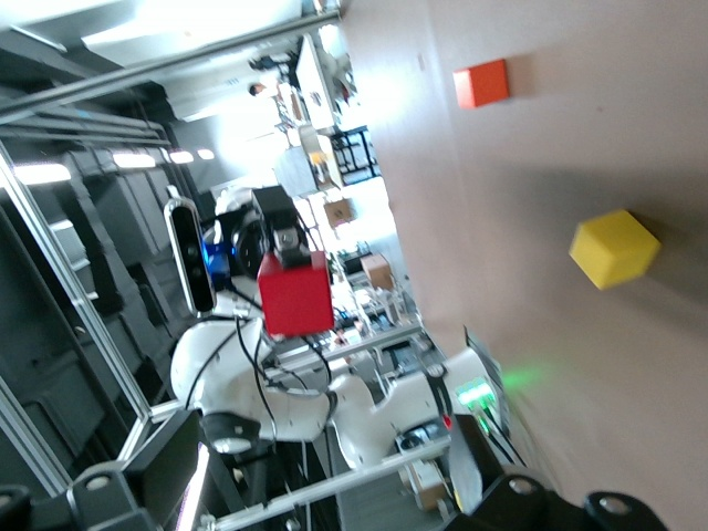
<question>Can you tell how far the red block at (x=480, y=85) is from the camera?
1: 55.1 cm
2: 102.9 cm</question>
<answer>1: 55.1 cm</answer>
<question>width of the red block at (x=480, y=85)?
1: 6.5 cm
2: 3.2 cm</question>
<answer>1: 6.5 cm</answer>
